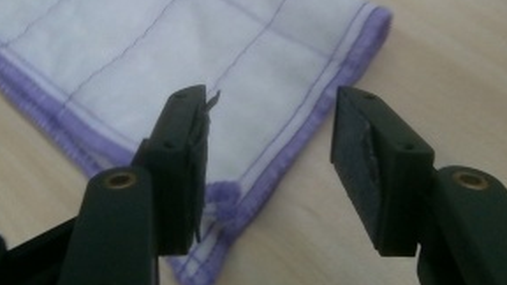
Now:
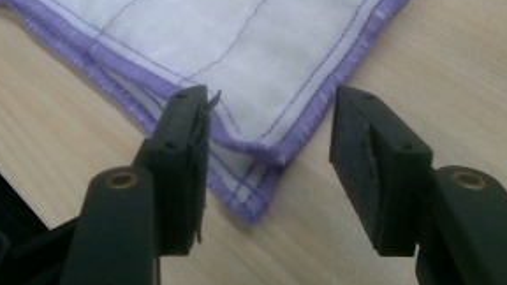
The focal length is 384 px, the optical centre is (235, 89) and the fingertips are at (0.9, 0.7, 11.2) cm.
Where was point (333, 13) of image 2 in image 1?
[288, 89]
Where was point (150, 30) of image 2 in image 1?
[116, 99]
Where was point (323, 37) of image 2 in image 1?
[277, 113]
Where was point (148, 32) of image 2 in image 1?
[114, 101]
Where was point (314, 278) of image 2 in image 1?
out of view
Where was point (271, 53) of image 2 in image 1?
[228, 127]
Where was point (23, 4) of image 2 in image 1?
out of view
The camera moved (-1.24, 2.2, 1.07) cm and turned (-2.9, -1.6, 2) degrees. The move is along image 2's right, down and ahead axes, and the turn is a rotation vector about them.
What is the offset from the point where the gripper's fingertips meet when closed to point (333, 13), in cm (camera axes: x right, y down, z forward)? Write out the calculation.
Match in image 1: (288, 89)
Lens distortion: small
Without the rotation = (288, 89) rotated by (2.9, 1.6, -2) degrees = (299, 67)
Disparity in y = 67 - 13 = 54 px
Pixels from centre = 67 - 89 = -22 px
Depth = (focal length * move down - pixels from centre * move ahead) / disparity = (384 * 2.2 - (-22) * 1.07) / 54 = (844.8 - (-23.54)) / 54 = 868.34 / 54 = 16.1 cm
Right of the camera = (x - centre x) * depth / focal length = (333 - 235) * 16.1 / 384 = 4.1 cm
Down from the camera = (y - centre y) * depth / focal length = (13 - 89) * 16.1 / 384 = -3.2 cm
From the fingertips = (right, down, depth) - fingertips = (4.1, -3.2, 16.1) - (0.9, 0.7, 11.2) = (3.2, -3.9, 4.9) cm
Would closing now pinch that exact spot? no
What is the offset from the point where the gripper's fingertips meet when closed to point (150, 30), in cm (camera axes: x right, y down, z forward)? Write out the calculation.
Match in image 1: (116, 99)
Lens distortion: small
Without the rotation = (116, 99) rotated by (2.9, 1.6, -2) degrees = (128, 83)
Disparity in y = 83 - 30 = 53 px
Pixels from centre = 83 - 89 = -6 px
Depth = (focal length * move down - pixels from centre * move ahead) / disparity = (384 * 2.2 - (-6) * 1.07) / 53 = (844.8 - (-6.42)) / 53 = 851.22 / 53 = 16.1 cm
Right of the camera = (x - centre x) * depth / focal length = (150 - 235) * 16.1 / 384 = -3.6 cm
Down from the camera = (y - centre y) * depth / focal length = (30 - 89) * 16.1 / 384 = -2.5 cm
From the fingertips = (right, down, depth) - fingertips = (-3.6, -2.5, 16.1) - (0.9, 0.7, 11.2) = (-4.5, -3.2, 4.9) cm
Would closing now pinch that exact spot? no
